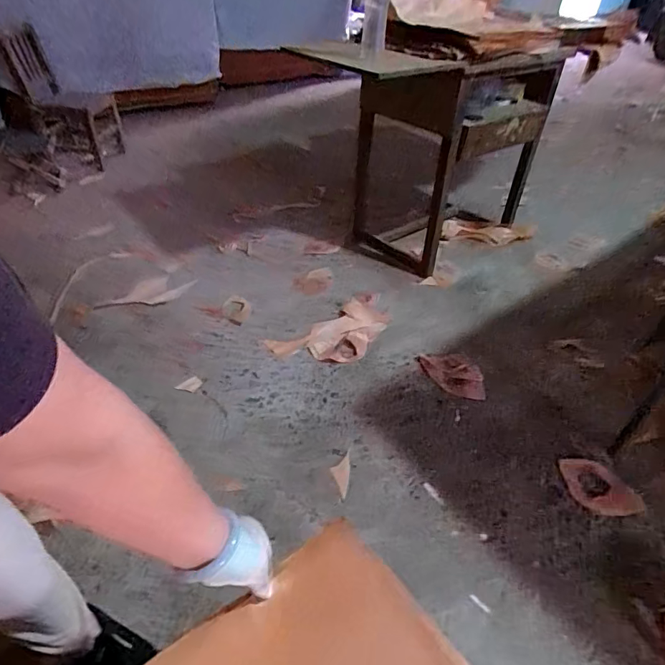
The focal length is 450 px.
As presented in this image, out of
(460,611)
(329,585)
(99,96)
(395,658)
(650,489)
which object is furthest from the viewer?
(99,96)

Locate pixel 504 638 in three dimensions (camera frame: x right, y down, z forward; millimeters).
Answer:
(307, 546, 800)

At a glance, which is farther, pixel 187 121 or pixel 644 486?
pixel 187 121

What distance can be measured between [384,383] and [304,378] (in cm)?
22.7

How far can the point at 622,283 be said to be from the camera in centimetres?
144.3

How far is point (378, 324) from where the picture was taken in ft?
4.83

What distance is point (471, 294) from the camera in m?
1.64

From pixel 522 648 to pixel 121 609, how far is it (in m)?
0.71

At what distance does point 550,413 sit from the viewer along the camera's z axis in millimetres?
1227

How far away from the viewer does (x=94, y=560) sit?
2.845ft

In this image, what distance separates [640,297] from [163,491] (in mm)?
1488

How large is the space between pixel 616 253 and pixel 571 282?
37.0 cm

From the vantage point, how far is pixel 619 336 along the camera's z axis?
132.1 centimetres

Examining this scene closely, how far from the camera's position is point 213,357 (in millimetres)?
1331

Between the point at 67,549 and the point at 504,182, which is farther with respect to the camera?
the point at 504,182

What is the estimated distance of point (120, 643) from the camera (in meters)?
0.72

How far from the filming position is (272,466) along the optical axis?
103.8 cm

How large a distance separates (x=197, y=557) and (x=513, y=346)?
1263mm

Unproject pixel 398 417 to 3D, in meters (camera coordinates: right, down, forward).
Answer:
(0.175, 0.224, 1.184)

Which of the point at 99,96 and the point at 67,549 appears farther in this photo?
the point at 99,96

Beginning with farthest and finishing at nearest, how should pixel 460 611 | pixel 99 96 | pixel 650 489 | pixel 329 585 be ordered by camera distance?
pixel 99 96 > pixel 650 489 > pixel 460 611 > pixel 329 585

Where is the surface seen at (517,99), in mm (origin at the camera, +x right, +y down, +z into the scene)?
(625, -787, 1510)

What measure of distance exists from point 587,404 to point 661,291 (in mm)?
434
